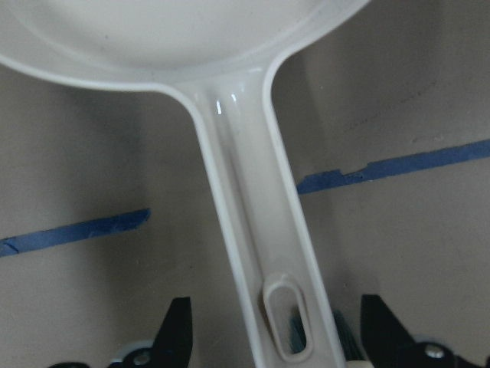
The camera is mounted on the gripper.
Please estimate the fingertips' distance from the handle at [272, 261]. 3.9 cm
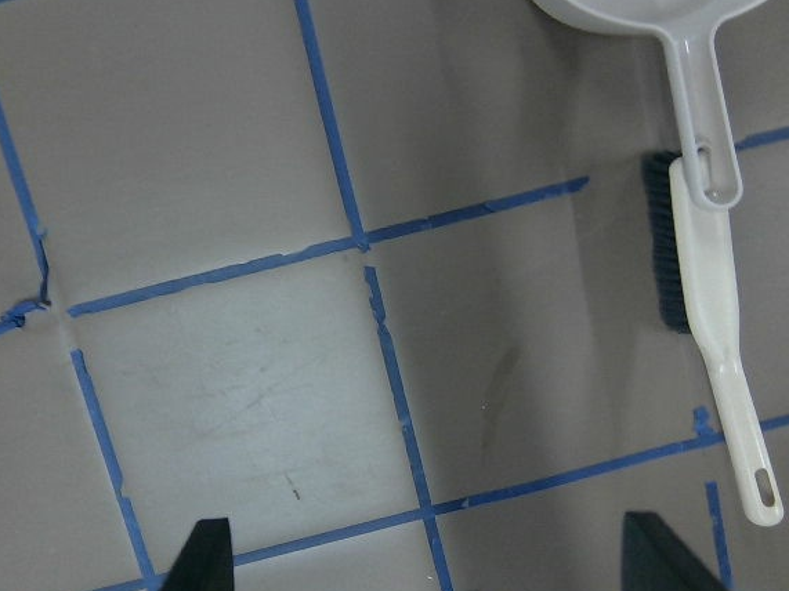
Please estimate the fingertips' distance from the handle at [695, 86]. 40.2 cm
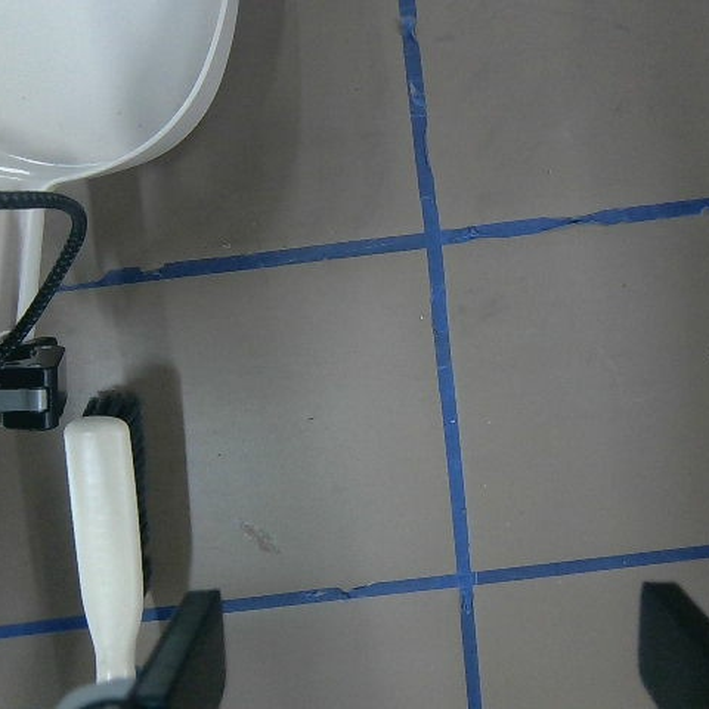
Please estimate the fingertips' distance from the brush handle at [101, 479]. 30.5 cm
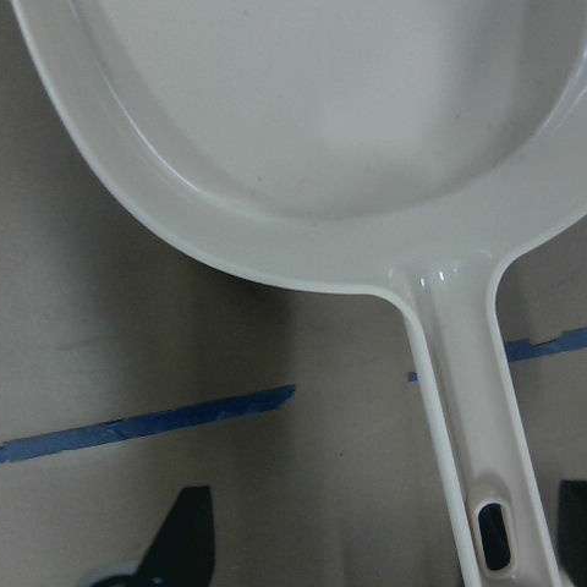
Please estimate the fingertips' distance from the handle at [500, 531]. 3.9 cm
